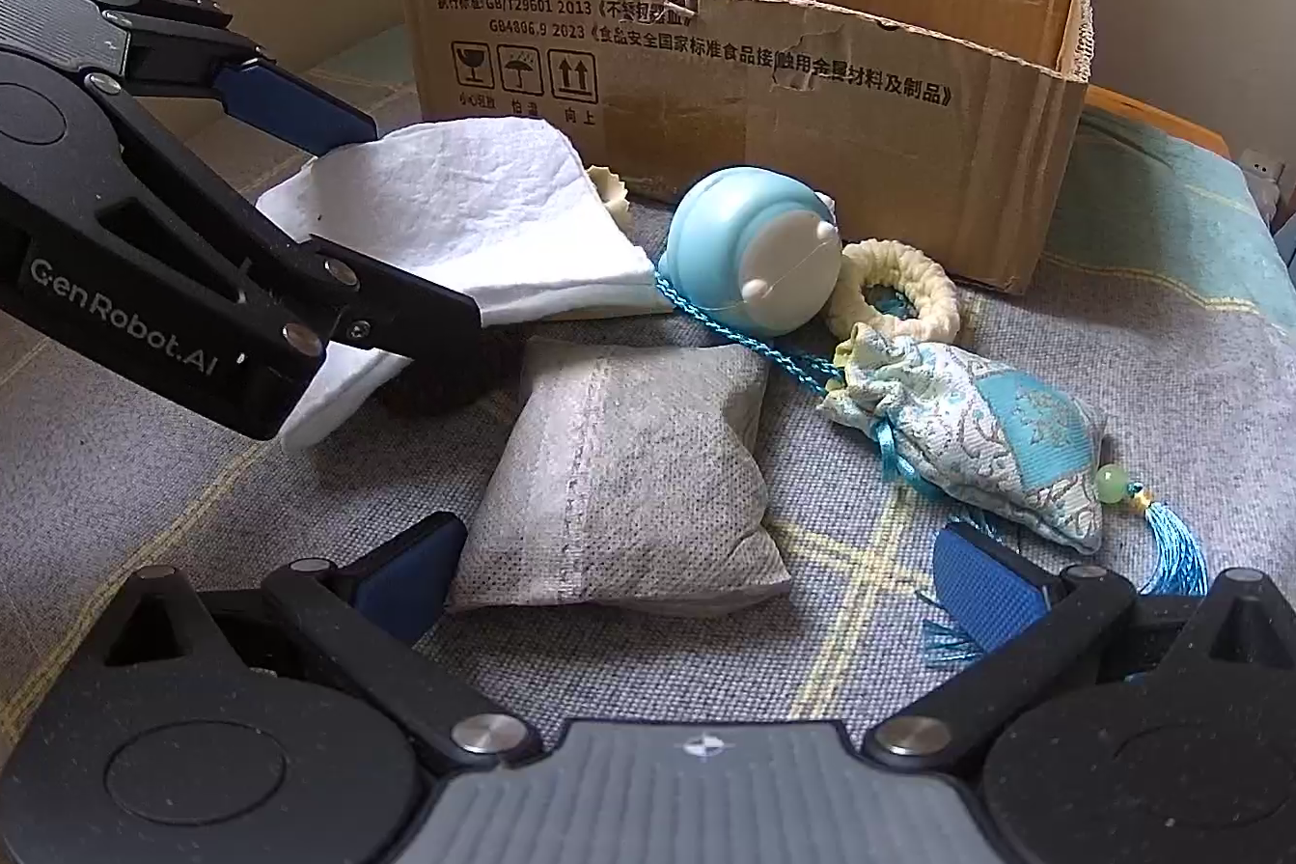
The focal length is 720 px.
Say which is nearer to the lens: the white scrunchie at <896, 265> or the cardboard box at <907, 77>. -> The cardboard box.
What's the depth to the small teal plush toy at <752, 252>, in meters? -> 0.18m.
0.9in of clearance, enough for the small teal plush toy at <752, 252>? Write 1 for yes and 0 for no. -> 0
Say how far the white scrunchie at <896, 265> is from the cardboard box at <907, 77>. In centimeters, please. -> 6cm.
